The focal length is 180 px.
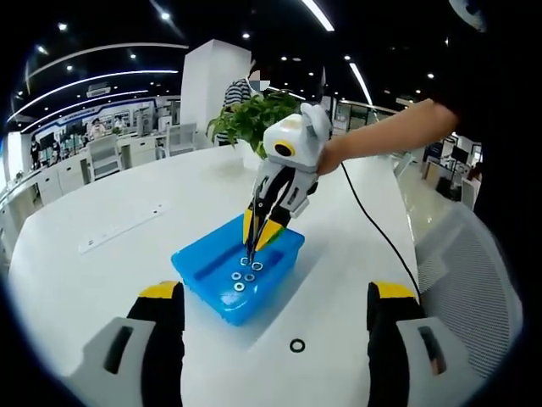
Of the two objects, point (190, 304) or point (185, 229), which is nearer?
point (190, 304)

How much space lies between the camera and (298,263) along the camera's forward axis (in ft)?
0.963

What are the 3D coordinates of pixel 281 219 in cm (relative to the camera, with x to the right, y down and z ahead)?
(0.8, 1.9, 23.5)

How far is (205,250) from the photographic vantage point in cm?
25.4

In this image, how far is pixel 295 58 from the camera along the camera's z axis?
10.473ft

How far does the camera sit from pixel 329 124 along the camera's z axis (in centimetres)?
19.5

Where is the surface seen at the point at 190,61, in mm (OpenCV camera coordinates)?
(-1647, -2801, 2375)

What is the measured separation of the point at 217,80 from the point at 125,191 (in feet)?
10.044

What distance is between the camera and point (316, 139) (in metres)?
0.211

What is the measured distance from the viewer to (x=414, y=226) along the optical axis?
2.008 m

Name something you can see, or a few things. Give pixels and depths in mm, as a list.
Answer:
- loose washer (296, 344): 163 mm

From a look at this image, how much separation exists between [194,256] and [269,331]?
14.8 cm

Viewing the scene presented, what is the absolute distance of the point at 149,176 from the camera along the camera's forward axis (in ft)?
1.990

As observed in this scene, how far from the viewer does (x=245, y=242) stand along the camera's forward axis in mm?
240

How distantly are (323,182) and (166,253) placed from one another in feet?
1.910

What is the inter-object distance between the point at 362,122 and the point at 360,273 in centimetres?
615.1

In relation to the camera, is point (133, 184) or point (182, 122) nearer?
point (133, 184)

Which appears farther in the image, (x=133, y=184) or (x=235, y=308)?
(x=133, y=184)
